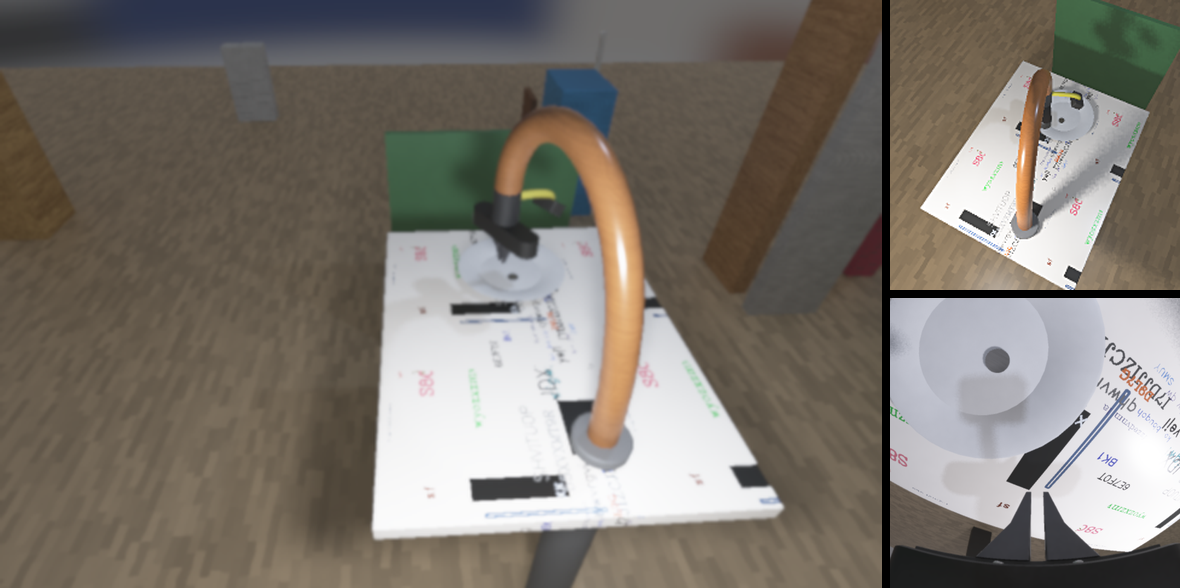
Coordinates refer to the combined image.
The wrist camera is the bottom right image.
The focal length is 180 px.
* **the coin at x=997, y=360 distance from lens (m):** 0.15
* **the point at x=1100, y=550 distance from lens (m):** 2.16
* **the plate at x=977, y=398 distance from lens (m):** 0.17
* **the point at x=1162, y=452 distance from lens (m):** 0.22
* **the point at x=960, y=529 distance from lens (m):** 1.81
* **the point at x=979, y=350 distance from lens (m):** 0.15
